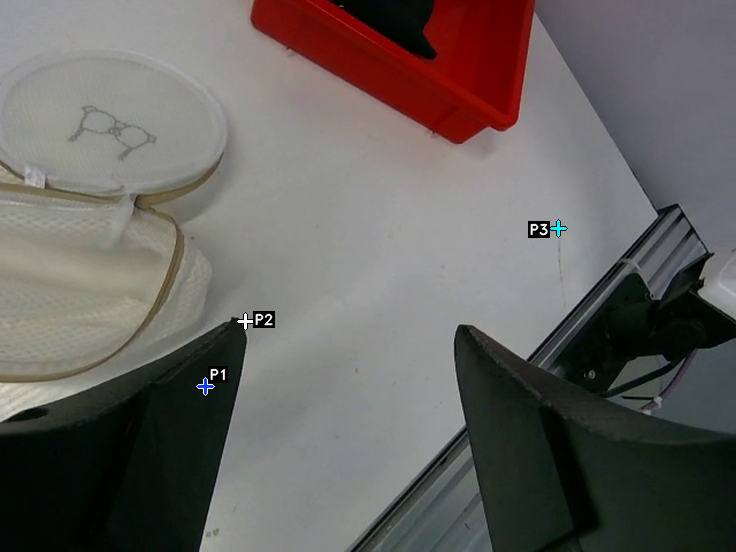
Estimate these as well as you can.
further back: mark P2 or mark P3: mark P3
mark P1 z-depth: 11.5 cm
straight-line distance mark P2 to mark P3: 40.7 cm
